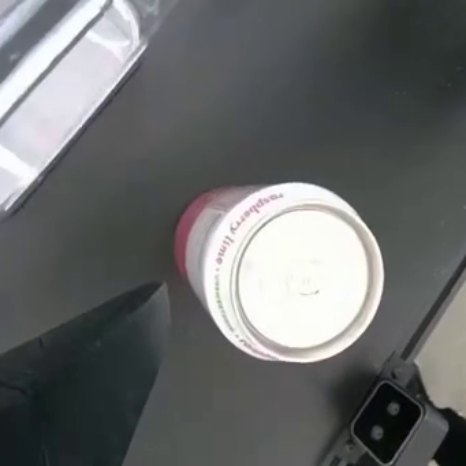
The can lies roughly 1.4 inches from the fingertips.
